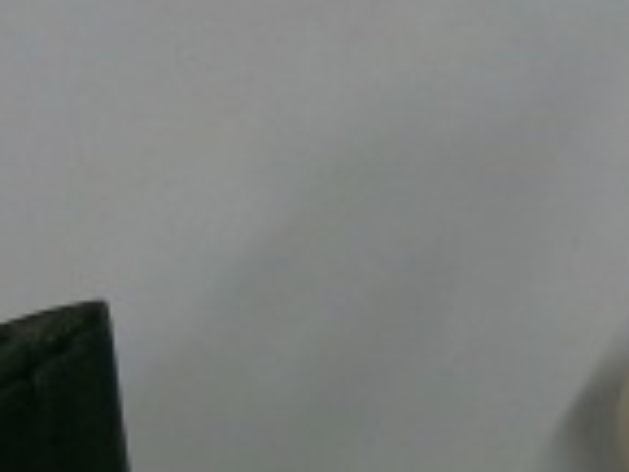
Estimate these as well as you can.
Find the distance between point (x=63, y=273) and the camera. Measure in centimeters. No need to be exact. Roughly 23 centimeters.
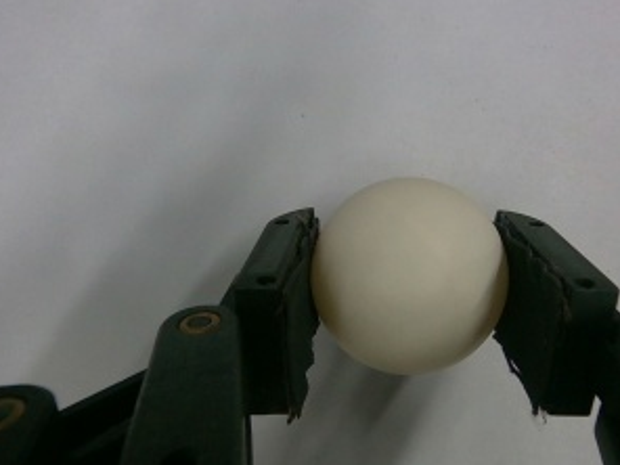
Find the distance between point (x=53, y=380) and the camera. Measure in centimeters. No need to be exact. Roughly 13 centimeters.
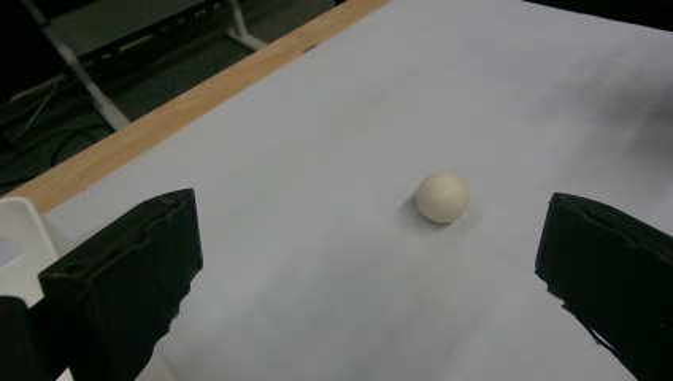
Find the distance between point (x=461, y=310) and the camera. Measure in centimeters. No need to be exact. Roughly 24 centimeters.
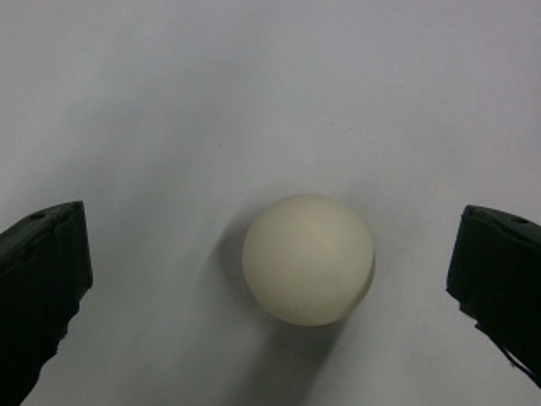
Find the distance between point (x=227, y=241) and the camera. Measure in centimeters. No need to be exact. Roughly 13 centimeters.
